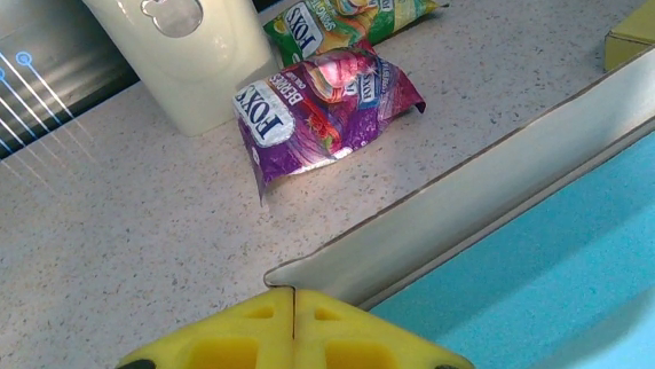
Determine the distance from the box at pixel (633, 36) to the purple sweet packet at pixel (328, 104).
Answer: 20 cm.
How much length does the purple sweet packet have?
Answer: 13 cm.
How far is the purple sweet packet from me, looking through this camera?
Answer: 35 cm.
